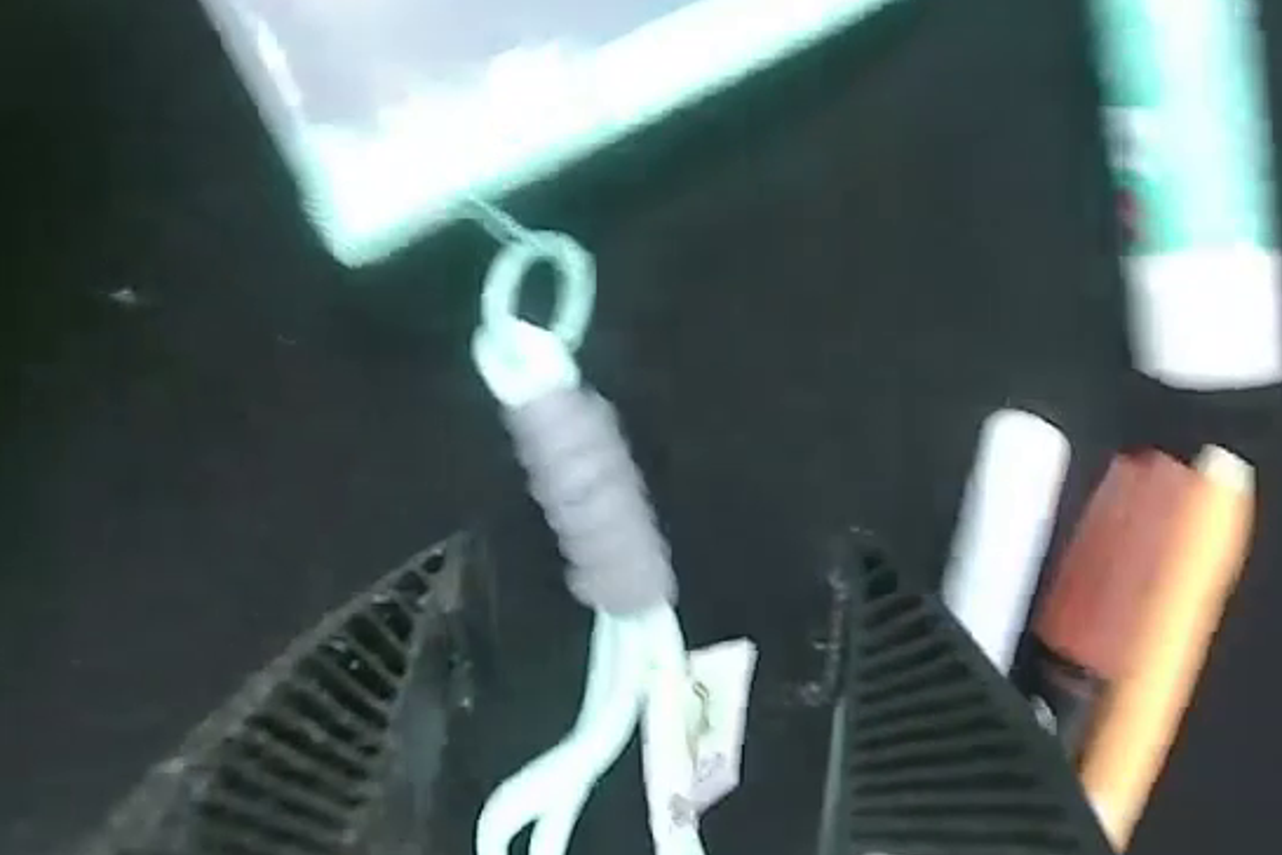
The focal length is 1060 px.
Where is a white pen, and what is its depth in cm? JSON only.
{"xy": [1001, 506], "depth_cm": 18.1}
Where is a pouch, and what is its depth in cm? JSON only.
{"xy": [548, 1], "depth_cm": 16.1}
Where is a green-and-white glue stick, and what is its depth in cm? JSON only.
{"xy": [1189, 142], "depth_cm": 16.8}
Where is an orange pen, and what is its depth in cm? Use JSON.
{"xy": [1179, 625], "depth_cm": 18.5}
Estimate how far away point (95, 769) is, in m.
0.172
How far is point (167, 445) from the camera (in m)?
0.165
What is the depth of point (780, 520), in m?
0.181
